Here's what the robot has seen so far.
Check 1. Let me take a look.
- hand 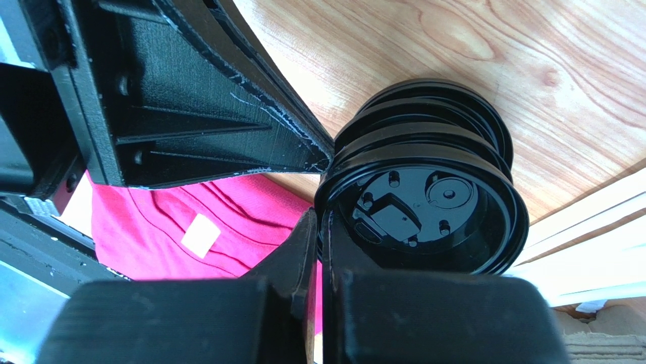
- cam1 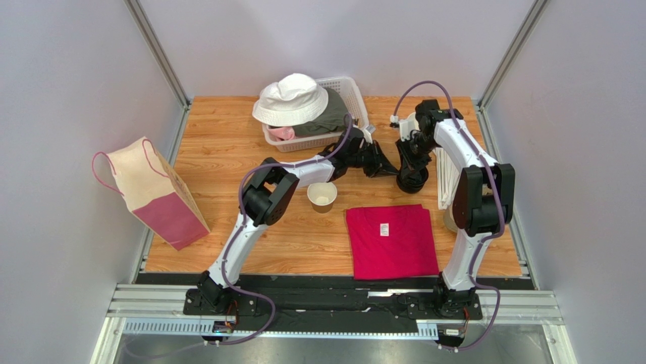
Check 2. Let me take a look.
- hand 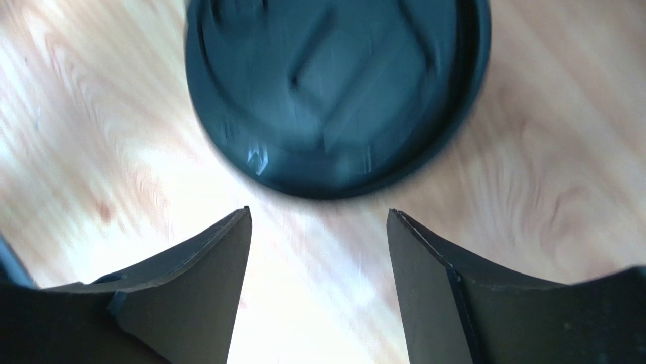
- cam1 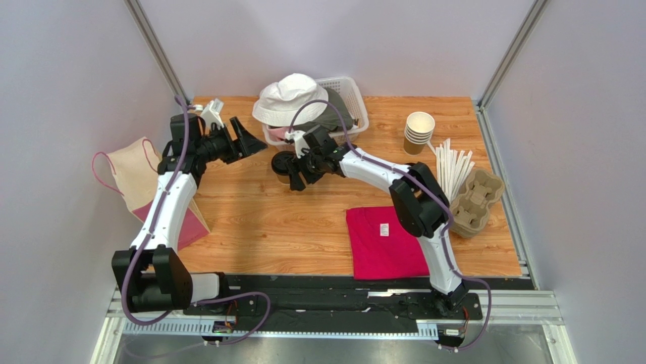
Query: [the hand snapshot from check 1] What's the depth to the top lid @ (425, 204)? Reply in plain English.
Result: Its depth is about 14.1 cm.
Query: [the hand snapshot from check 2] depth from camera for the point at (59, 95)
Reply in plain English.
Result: I'd estimate 24.6 cm.
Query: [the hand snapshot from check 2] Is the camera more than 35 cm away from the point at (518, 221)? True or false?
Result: False
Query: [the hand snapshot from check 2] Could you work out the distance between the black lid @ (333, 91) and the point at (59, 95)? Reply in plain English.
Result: My estimate is 26.4 cm.
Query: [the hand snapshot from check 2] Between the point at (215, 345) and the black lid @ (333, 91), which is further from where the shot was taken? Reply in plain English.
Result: The point at (215, 345) is deeper.
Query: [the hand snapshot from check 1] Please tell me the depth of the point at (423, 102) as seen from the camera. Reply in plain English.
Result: Maybe 14.8 cm.
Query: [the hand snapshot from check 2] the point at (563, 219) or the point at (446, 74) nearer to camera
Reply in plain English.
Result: The point at (446, 74) is closer.
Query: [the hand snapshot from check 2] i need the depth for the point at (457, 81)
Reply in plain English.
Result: 7.4 cm or so.
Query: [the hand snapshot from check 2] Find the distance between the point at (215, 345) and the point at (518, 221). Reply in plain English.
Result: Best guess: 15.4 cm.
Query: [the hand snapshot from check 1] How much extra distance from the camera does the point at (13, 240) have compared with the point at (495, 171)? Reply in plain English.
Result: Around 28.8 cm deeper.
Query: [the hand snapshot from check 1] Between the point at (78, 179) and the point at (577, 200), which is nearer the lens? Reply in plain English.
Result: The point at (78, 179) is the nearer one.
